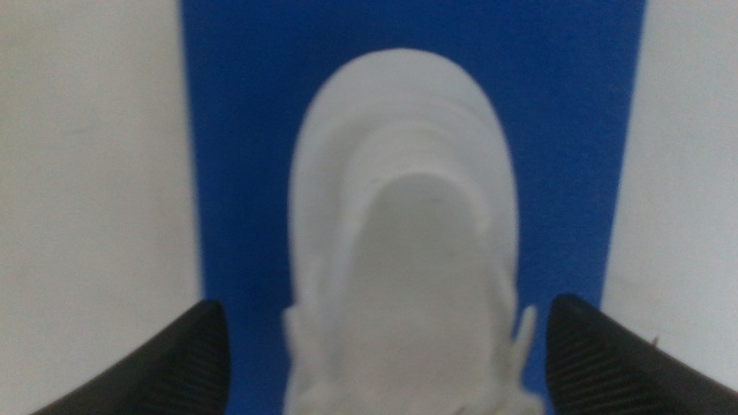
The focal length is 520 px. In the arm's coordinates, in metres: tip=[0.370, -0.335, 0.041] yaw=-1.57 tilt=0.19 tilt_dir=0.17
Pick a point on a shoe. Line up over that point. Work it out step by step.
Shoe: at (404, 232)
Going straight down, the gripper lands at: (390, 304)
Offset right in the picture ≈ 0.004 m
Offset up in the picture ≈ 0.020 m
Picture right, in the arm's axes = (cos(yaw), sin(yaw)) = (cos(-1.57), sin(-1.57)) = (0.001, -1.000)
Picture up, in the arm's axes = (-sin(yaw), cos(yaw)) = (1.000, 0.001)
Move = offset right · picture right + offset up · picture up = 0.004 · (0.001, -1.000) + 0.020 · (1.000, 0.001) = (0.020, -0.004) m
Target = tip + move = (0.370, -0.335) + (0.020, -0.004) = (0.390, -0.339) m
Distance to move = √(0.020² + (-0.004)²) = 0.02040 m
Already lined up (within 0.02 m)? 0.02040 ≥ 0.02, so no
